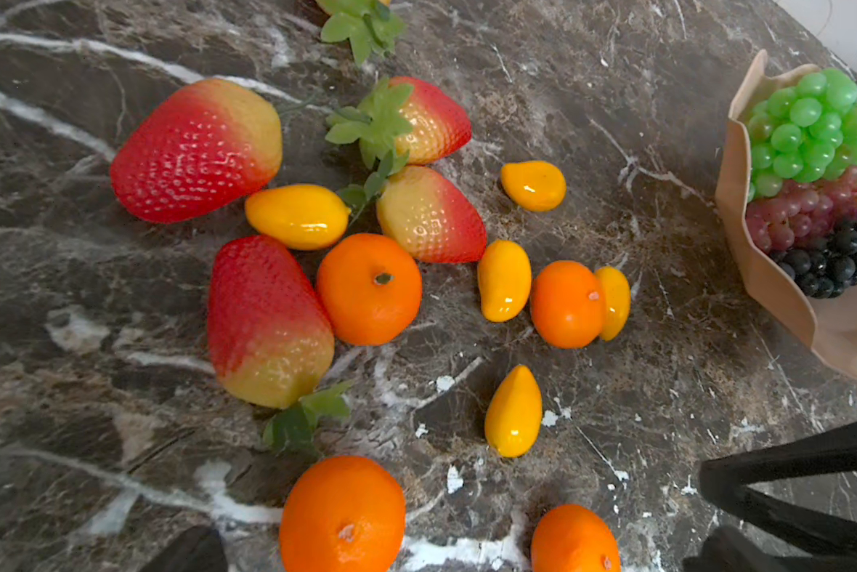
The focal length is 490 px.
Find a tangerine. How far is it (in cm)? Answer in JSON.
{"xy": [366, 277], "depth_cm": 18.8}
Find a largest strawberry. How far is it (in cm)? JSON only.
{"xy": [201, 153], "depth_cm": 17.0}
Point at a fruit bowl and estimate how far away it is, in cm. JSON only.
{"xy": [850, 328], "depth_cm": 39.7}
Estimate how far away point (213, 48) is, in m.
0.210
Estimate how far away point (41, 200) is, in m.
0.164
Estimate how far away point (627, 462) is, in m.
0.274
